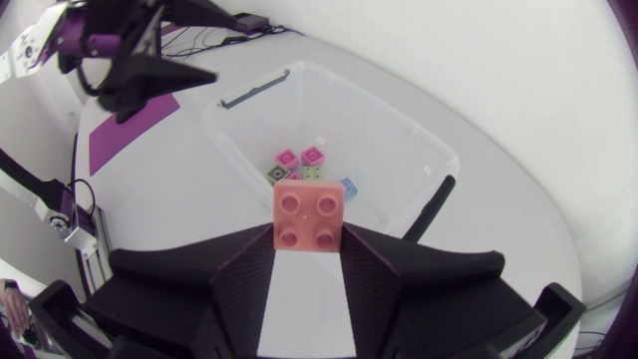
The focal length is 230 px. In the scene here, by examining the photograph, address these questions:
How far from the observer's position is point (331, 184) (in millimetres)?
95

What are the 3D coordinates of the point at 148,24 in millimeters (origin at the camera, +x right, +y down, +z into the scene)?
(-144, -127, 132)

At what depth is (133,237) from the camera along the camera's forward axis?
1.086 feet

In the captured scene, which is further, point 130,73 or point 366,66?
point 366,66

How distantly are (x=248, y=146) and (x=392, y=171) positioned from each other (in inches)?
10.70

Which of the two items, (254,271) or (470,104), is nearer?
(254,271)

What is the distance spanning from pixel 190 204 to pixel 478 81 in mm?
728

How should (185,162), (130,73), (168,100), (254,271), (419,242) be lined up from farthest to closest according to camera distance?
(168,100) > (185,162) > (419,242) > (130,73) > (254,271)

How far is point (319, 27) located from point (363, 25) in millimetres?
206

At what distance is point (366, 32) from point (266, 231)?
2.399ft

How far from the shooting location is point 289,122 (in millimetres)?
392

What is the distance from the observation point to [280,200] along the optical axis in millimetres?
92

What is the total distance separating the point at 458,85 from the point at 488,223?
1.232ft

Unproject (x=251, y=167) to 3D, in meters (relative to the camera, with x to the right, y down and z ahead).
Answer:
(-0.056, -0.001, 0.212)

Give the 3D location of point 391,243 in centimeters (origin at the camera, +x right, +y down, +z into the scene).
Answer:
(2.5, 2.3, 6.4)

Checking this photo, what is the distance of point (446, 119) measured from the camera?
52.6 cm

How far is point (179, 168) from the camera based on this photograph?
1.407 feet

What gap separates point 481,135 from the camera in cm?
49.7

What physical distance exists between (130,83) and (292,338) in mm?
352

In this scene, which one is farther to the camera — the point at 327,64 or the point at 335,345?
the point at 327,64

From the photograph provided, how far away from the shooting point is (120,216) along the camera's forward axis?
0.353m

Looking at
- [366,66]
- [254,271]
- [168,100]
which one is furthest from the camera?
[366,66]

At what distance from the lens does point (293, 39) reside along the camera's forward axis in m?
0.794
